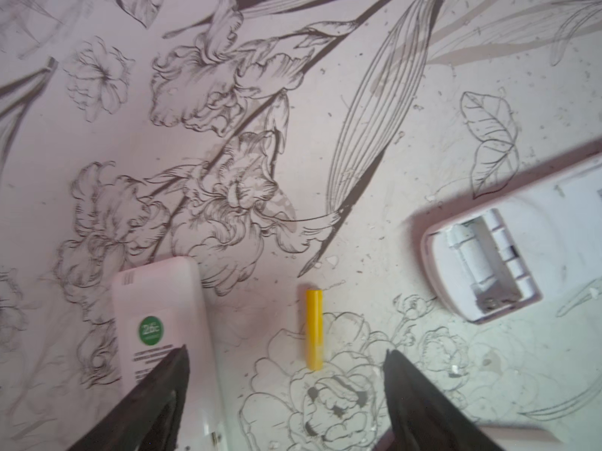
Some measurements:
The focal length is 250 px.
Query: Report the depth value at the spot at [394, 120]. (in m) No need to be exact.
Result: 0.17 m.
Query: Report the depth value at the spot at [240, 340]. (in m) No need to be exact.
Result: 0.16 m.
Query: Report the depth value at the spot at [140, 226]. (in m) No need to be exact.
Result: 0.17 m.
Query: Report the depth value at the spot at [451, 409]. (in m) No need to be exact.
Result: 0.07 m.
